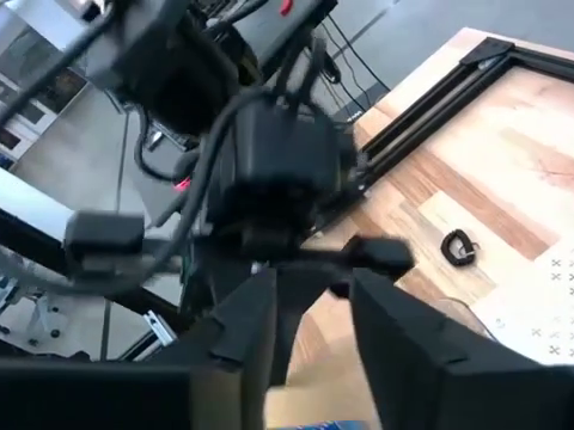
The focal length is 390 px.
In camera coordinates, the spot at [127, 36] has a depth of 18.9 cm.
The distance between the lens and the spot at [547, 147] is 51.9 cm.
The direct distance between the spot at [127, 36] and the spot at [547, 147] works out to 53.6 cm.
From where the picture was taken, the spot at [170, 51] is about 19.5 cm away.
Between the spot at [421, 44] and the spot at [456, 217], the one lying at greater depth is the spot at [421, 44].
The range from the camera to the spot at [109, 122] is 512.2 cm.
